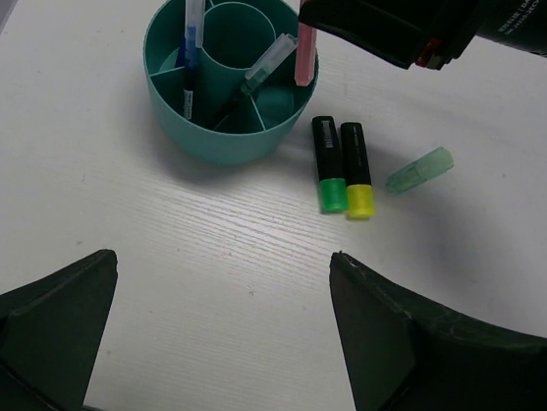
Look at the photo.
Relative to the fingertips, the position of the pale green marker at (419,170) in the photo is higher.
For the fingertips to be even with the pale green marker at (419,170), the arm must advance 21.8 cm.
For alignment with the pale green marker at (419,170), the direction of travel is right.
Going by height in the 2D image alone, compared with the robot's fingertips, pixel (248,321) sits lower.
